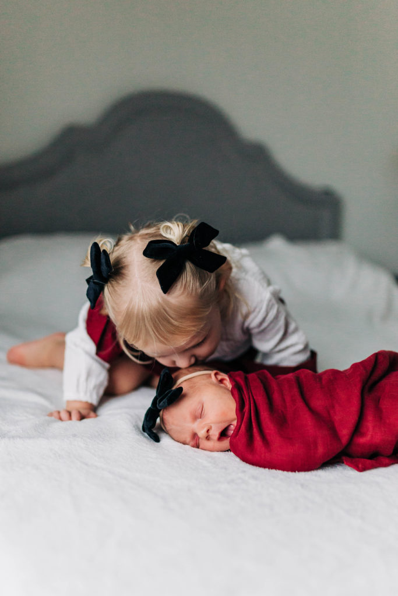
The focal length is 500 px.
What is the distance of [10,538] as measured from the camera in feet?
2.08

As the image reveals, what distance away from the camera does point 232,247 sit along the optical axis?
128 cm

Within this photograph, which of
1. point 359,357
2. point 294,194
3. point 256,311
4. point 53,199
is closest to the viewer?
point 256,311

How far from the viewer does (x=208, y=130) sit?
2.24 metres

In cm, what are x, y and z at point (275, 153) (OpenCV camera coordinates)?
(38, -71, 245)

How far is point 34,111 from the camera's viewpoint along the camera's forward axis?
6.56ft

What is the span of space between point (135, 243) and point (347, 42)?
76.1 inches

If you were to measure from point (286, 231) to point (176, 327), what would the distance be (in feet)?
5.31

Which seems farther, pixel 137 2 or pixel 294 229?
pixel 294 229

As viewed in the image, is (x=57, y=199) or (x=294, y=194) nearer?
(x=57, y=199)

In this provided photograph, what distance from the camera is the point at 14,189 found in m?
1.98

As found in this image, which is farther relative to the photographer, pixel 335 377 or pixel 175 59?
pixel 175 59

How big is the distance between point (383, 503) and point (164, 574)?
322 millimetres

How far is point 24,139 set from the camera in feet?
6.59

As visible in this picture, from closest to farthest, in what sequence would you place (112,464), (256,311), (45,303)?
1. (112,464)
2. (256,311)
3. (45,303)

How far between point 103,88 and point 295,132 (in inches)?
38.0

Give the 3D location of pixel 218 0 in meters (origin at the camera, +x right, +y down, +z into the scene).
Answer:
(0.08, -1.29, 2.16)

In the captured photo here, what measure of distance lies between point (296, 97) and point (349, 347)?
1472mm

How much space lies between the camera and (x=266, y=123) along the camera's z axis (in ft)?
7.87

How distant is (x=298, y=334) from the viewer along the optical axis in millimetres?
1239

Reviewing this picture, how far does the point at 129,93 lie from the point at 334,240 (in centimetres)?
121

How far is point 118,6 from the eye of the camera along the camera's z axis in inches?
79.0

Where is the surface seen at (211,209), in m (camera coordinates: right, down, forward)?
(0.06, -0.40, 2.29)
